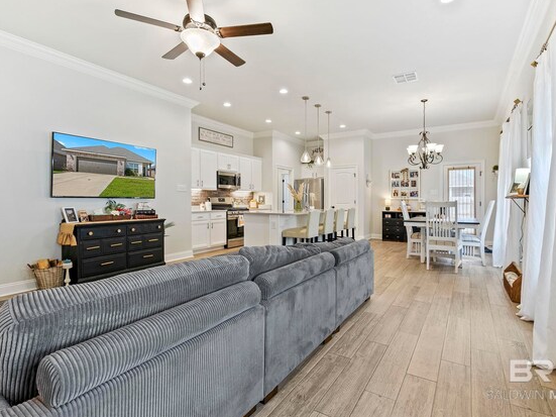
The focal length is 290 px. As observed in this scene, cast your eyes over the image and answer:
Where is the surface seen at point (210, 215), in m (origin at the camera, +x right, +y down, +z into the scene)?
(-1.47, 0.16, 6.42)

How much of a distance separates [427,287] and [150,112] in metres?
5.03

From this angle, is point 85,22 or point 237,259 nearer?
point 237,259

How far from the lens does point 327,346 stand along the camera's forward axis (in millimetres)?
2250

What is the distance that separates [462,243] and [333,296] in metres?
3.69

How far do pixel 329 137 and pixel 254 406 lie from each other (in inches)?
299

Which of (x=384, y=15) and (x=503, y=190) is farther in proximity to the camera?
(x=503, y=190)

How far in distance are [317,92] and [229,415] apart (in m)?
4.92

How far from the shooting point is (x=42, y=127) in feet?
12.5

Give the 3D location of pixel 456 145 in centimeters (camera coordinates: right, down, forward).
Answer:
(457, -160, 729)

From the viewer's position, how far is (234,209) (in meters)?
7.17

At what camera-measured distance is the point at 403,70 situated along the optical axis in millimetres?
4216

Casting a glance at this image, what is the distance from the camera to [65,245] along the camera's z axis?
3.92m

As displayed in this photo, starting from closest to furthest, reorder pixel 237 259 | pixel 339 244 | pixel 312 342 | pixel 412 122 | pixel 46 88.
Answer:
pixel 237 259 → pixel 312 342 → pixel 339 244 → pixel 46 88 → pixel 412 122

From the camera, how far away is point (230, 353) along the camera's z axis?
1341 mm

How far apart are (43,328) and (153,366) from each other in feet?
1.21

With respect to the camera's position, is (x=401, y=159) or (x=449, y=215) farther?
(x=401, y=159)

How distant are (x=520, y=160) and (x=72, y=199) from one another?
605 centimetres

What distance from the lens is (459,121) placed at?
6924 millimetres

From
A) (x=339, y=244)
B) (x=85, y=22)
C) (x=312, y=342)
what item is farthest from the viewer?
(x=85, y=22)

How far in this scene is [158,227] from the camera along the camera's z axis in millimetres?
4646

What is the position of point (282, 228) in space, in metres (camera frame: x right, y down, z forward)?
(0.08, 0.36, 5.15)

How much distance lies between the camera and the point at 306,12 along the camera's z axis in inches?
117
